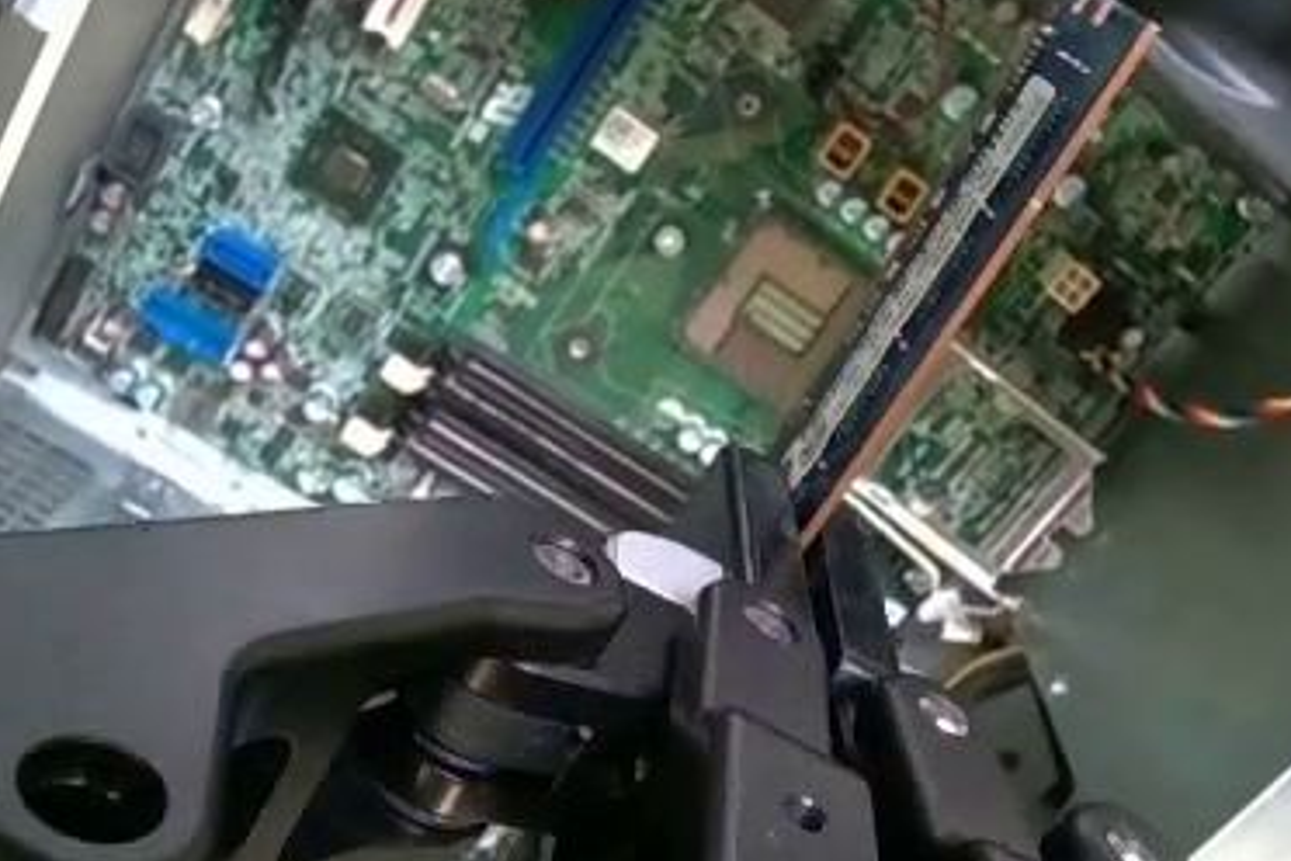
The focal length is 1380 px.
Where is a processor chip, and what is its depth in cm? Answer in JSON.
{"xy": [782, 307], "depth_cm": 35.6}
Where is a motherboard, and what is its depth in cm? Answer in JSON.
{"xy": [574, 67], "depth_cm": 32.6}
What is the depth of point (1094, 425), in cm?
37.4
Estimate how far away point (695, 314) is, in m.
0.355
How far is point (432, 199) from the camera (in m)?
0.342
